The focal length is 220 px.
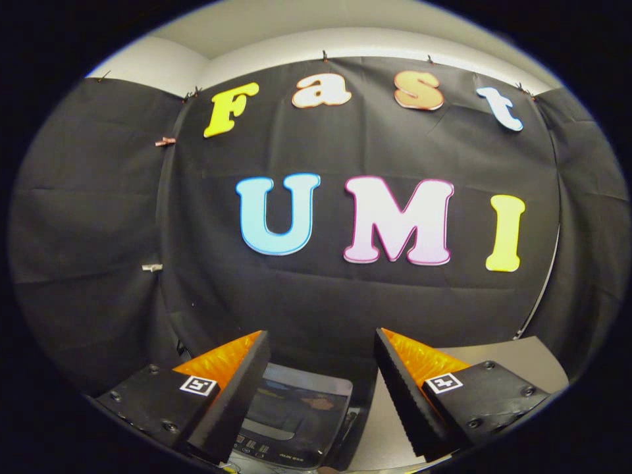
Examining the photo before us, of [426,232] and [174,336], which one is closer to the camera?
[426,232]

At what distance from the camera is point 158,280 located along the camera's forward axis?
32.04 inches

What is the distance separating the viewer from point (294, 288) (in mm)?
728

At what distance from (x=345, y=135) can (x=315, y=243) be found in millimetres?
447

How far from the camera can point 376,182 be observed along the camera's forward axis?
2.141 ft

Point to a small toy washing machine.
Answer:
(291, 415)

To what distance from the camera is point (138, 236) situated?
726 mm

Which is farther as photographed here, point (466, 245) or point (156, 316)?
point (156, 316)

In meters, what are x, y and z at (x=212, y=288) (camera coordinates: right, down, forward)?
(-0.443, 0.247, 0.819)

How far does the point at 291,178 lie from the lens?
0.720m

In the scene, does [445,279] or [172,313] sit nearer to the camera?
[445,279]

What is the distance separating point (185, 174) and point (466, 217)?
1.160 meters

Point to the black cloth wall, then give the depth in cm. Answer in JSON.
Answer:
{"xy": [318, 303], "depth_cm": 70.8}

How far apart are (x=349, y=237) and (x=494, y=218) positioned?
52.6cm

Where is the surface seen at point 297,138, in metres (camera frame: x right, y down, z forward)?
(-0.068, -0.413, 0.712)

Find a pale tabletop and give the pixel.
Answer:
(502, 359)

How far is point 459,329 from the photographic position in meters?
0.578

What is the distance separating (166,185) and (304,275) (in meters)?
0.827

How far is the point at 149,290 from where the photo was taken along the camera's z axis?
2.486ft

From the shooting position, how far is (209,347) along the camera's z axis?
846mm
